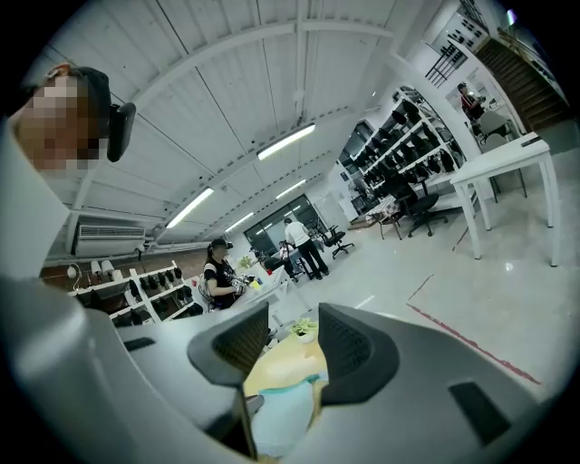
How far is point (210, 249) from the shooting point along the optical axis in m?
1.469

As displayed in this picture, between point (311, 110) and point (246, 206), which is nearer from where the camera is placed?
point (311, 110)

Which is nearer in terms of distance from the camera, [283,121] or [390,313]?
[390,313]

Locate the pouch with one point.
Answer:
[282,410]

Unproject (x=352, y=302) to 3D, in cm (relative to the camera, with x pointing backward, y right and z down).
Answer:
(-150.9, 74.2, 81.0)

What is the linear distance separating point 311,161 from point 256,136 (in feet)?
9.124

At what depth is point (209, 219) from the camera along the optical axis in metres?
3.837

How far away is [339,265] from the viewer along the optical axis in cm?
282.8

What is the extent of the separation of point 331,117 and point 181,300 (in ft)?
16.208

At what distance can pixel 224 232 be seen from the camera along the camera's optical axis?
176.76 inches

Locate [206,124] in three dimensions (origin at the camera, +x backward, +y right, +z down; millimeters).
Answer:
(-1333, -1144, -1482)

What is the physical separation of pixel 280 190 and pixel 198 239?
330.0cm

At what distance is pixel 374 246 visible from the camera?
8.288 ft

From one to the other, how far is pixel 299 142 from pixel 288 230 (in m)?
2.174

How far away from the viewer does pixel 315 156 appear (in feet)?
13.349

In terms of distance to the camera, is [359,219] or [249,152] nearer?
[249,152]

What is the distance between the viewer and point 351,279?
202.6 centimetres

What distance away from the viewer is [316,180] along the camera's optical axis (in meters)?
4.732
